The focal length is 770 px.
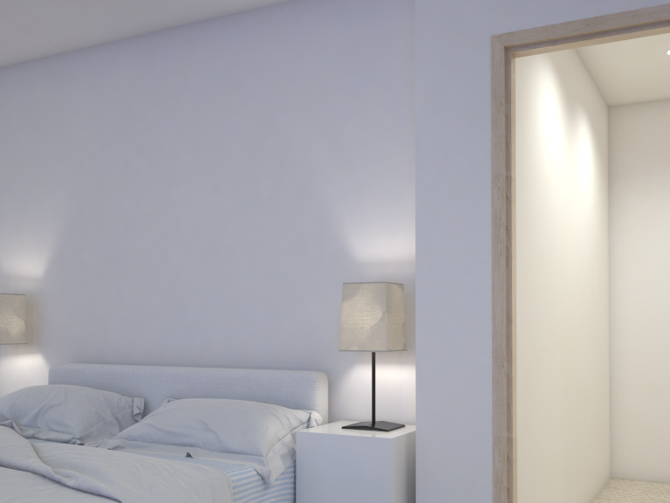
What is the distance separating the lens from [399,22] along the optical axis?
3373 millimetres

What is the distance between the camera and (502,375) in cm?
273

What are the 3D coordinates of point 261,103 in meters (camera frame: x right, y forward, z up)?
(-0.35, 3.66, 0.69)

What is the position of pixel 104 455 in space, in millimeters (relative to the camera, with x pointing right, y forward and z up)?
(-791, 2590, -698)

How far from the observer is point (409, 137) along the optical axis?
130 inches

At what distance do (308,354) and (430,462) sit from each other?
0.84m

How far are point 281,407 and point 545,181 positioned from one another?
1549 millimetres

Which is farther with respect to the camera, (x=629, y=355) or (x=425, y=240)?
(x=629, y=355)

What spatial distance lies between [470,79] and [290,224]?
108 centimetres

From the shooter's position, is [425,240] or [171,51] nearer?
[425,240]

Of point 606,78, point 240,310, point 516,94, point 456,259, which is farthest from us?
point 606,78

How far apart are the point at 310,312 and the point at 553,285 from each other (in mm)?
1143

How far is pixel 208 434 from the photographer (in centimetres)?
302

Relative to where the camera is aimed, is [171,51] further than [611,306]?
No

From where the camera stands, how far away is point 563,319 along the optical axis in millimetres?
3792

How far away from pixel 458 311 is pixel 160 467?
46.8 inches

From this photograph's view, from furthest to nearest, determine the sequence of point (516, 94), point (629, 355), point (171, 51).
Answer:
point (629, 355)
point (171, 51)
point (516, 94)

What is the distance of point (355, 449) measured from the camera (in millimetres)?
2837

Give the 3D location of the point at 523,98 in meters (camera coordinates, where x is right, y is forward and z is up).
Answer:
(0.76, 3.18, 0.61)

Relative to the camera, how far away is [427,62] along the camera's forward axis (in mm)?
2972

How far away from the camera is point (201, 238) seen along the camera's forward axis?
3.76 meters

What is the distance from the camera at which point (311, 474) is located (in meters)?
2.91

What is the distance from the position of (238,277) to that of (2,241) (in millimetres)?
1649
